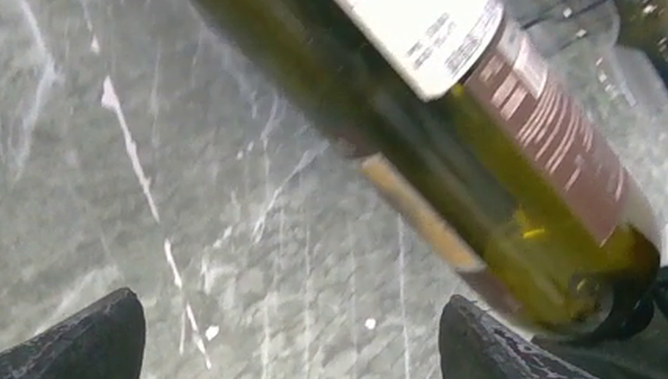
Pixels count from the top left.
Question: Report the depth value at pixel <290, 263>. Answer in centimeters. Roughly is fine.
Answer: 45 cm

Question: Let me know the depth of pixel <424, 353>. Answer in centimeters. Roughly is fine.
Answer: 47 cm

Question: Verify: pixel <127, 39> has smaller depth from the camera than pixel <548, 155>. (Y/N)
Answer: N

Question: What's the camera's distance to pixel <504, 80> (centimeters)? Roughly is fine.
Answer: 22 cm

